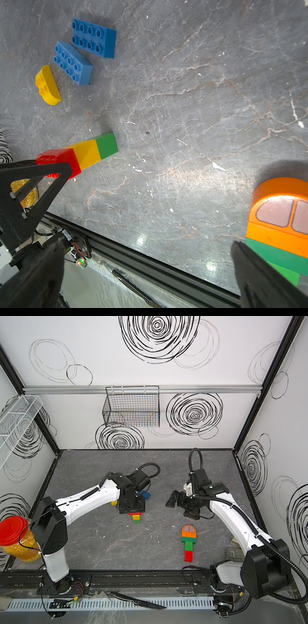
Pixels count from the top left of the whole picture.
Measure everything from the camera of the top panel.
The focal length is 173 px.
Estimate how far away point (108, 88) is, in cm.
26.6
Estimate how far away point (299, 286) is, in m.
0.198
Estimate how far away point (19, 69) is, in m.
0.393
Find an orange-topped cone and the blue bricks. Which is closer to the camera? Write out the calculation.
Orange-topped cone: pixel (291, 226), depth: about 15.5 cm
Blue bricks: pixel (72, 62), depth: about 26.1 cm
Comparison: 15.5 < 26.1
Answer: orange-topped cone
